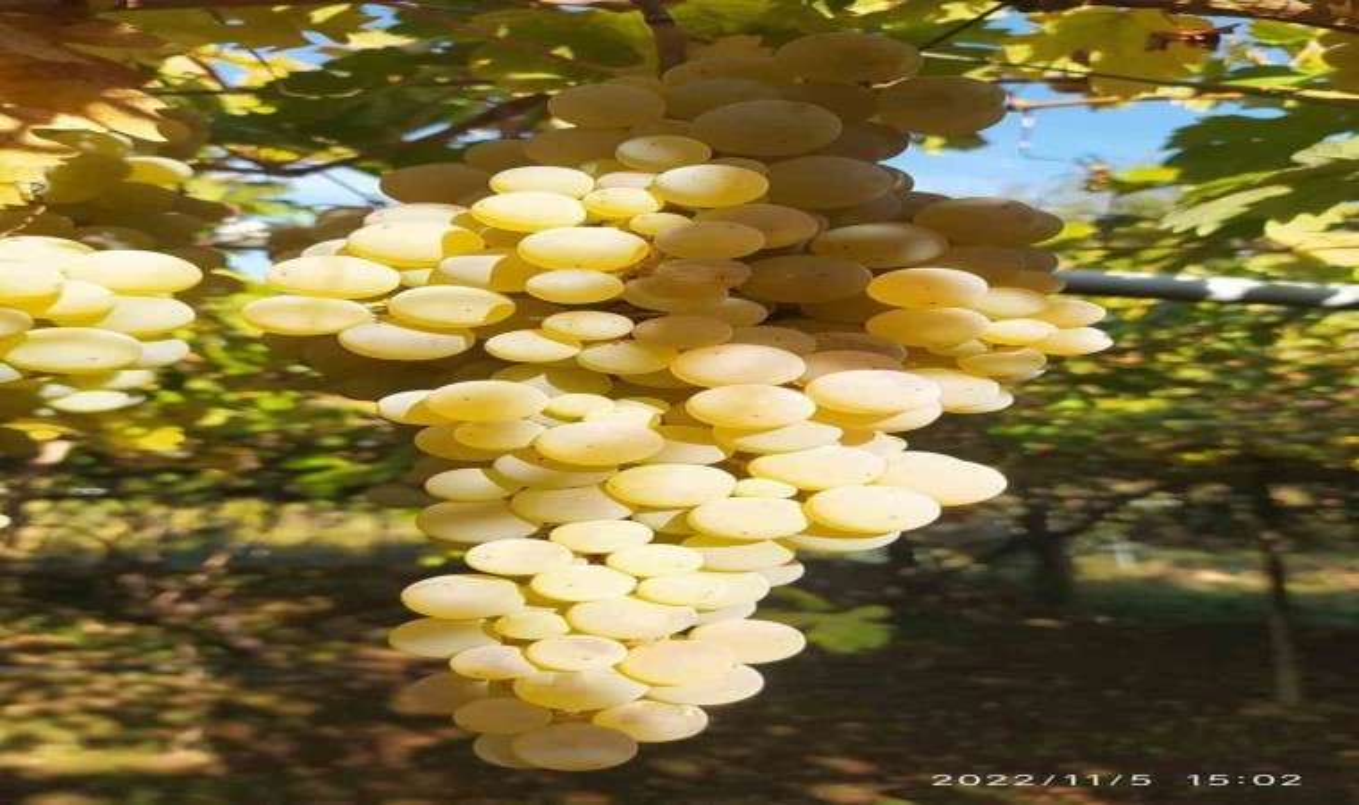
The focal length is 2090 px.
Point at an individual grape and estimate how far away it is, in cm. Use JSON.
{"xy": [768, 127], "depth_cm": 36.5}
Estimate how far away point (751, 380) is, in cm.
33.8
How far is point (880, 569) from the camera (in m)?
0.706
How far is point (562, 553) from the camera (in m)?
0.335
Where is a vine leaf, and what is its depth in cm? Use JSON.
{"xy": [1113, 47], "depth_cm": 55.4}
